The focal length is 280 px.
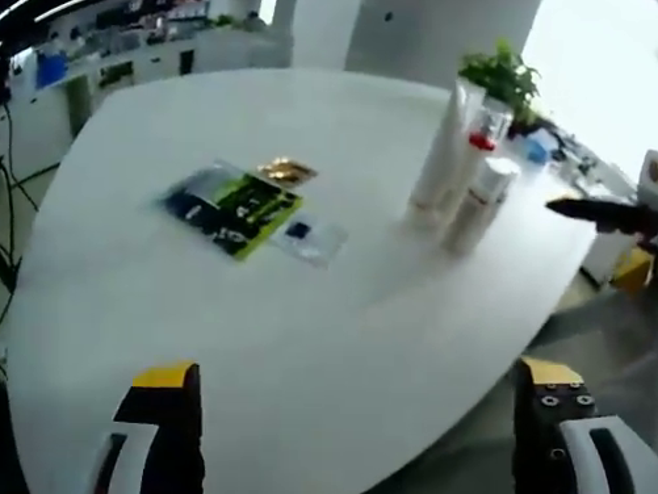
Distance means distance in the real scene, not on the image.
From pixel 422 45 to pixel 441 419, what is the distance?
309.3 centimetres

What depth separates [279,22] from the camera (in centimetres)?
207.1

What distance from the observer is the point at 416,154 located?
1.668 ft

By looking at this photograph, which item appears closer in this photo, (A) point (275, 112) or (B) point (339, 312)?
(B) point (339, 312)

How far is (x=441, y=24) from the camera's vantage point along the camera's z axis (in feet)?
6.24

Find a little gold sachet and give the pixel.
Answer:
(286, 171)

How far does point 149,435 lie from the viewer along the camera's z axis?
0.13 meters

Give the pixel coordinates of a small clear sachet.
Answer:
[305, 238]

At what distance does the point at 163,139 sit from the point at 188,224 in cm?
25.0

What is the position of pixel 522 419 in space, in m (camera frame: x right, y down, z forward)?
(0.061, 0.056, 0.061)

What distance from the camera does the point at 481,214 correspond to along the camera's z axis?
267 mm

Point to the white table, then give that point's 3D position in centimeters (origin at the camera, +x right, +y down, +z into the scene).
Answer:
[296,318], at (-2.7, 5.9, 22.4)

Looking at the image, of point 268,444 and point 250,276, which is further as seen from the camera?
point 250,276

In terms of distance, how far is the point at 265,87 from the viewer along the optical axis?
0.69 metres

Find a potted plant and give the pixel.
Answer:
(503,74)

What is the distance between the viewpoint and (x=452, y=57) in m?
2.02

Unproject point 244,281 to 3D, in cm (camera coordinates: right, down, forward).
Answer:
(-7.5, 3.1, 24.0)

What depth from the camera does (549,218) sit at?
45.8 cm

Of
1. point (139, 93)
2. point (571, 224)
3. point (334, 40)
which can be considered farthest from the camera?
point (334, 40)

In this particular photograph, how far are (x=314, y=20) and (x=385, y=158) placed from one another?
2552 millimetres

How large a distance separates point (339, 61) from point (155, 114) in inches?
107.29
